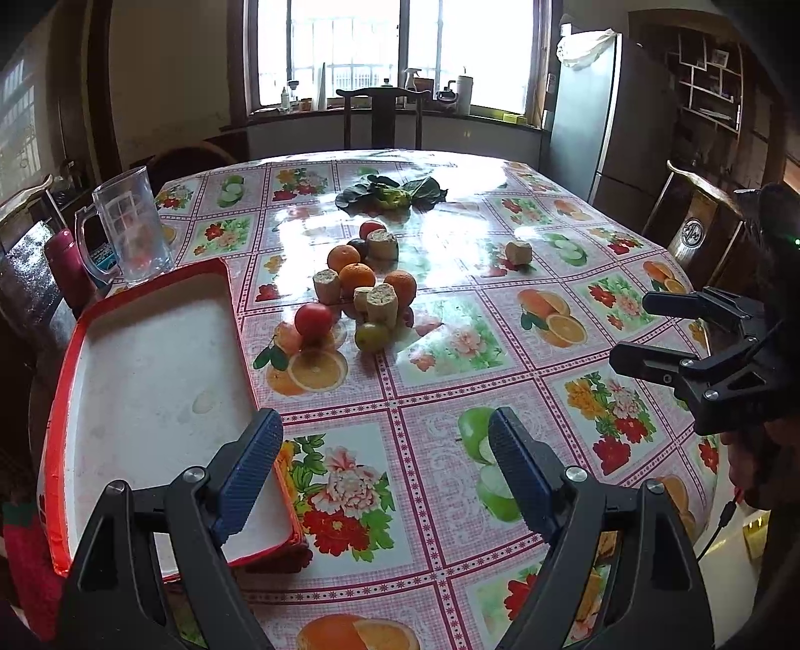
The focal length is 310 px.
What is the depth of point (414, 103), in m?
1.31
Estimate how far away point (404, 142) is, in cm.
139.9
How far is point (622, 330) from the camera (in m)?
0.28
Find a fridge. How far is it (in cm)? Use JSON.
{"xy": [598, 129], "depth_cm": 101.0}
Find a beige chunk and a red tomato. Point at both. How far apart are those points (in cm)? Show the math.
Beige chunk: pixel (381, 301), depth ≈ 24.9 cm
Red tomato: pixel (315, 319), depth ≈ 24.7 cm
Difference in the image plane ≈ 5.6 cm
Depth difference = 24.9 − 24.7 = 0.2 cm
Total distance = √(difference in the image plane² + depth difference²) = √(5.6² + 0.2²) = 5.6 cm
